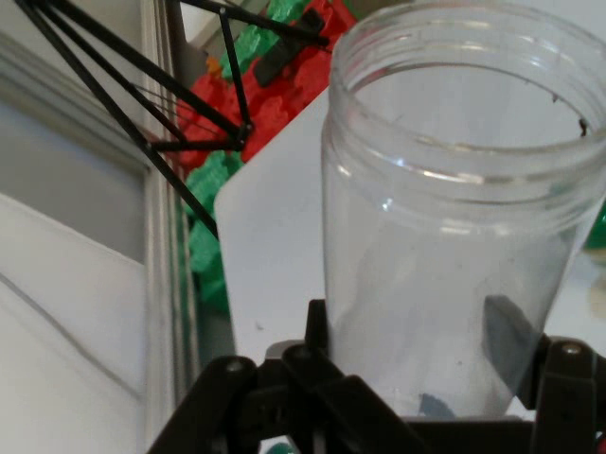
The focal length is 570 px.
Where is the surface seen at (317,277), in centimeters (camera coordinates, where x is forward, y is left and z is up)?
(64.3, -1.7, -5.6)

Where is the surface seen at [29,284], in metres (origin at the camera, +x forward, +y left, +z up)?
(0.789, 0.372, -0.077)

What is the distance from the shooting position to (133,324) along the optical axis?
879 millimetres

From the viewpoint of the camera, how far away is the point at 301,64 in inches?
40.32

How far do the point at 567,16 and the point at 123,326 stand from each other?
70.6 cm

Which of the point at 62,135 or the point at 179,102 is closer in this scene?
the point at 62,135

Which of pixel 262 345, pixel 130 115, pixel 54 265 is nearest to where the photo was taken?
pixel 262 345

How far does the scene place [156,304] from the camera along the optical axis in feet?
2.907

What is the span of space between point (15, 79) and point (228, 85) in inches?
15.84

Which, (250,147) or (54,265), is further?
(250,147)

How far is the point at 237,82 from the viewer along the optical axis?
0.974 metres

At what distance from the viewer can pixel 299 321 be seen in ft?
2.067

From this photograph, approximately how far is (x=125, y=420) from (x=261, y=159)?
1.335 feet

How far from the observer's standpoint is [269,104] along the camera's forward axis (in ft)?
3.392

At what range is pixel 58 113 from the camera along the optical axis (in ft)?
3.546

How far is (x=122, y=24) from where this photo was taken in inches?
68.65

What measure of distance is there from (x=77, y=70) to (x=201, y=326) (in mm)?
420

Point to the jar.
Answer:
(454,218)
